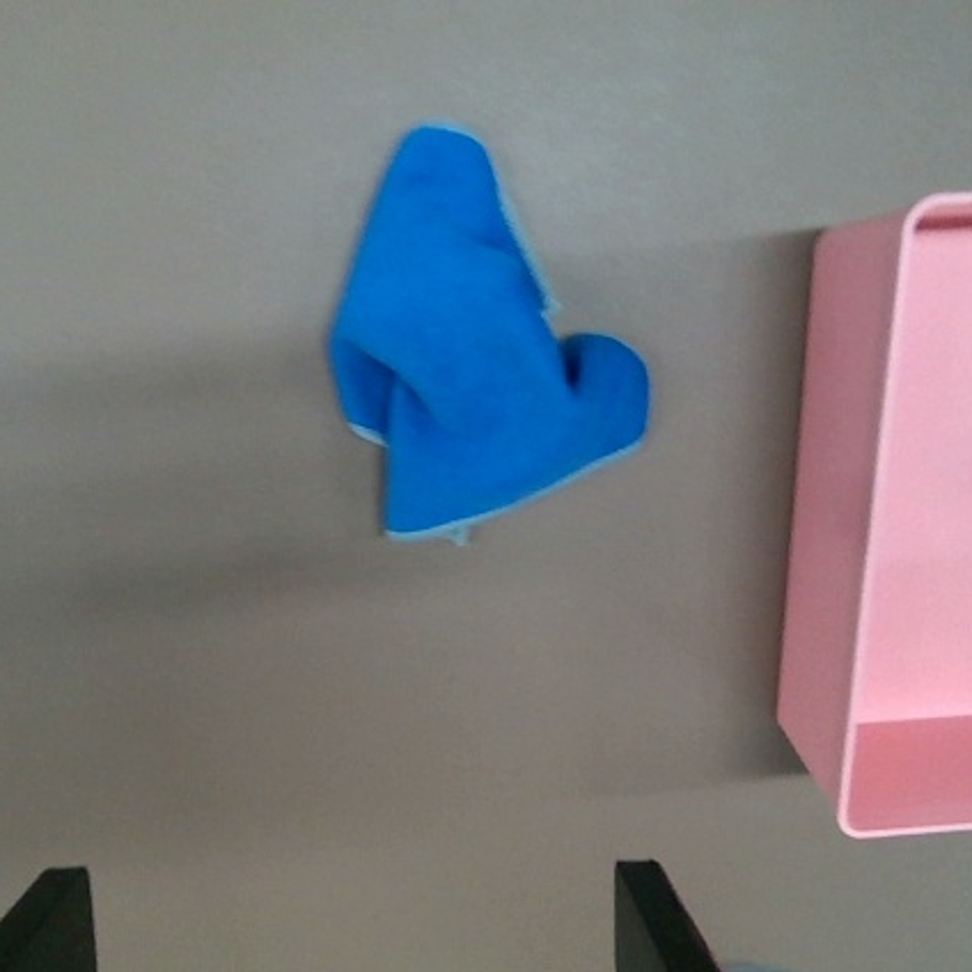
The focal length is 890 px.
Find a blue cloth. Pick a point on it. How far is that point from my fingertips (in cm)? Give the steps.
Where the fingertips would meet: at (357, 876), depth ≈ 16.4 cm
Blue cloth: at (489, 413), depth ≈ 45.7 cm
Ahead = object depth - fingertip depth = 45.7 - 16.4 = 29.3 cm
Right of the fingertips ≈ 4.9 cm
Down from the fingertips ≈ -13.2 cm
Total distance = sqrt(ahead^2 + right^2 + down^2) = sqrt(29.3^2 + 4.9^2 + (-13.2)^2) = 32.5 cm
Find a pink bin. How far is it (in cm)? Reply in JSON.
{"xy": [963, 688], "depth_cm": 56.0}
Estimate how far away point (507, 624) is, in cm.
53.7
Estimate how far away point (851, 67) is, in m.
0.445
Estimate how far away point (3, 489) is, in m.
0.499
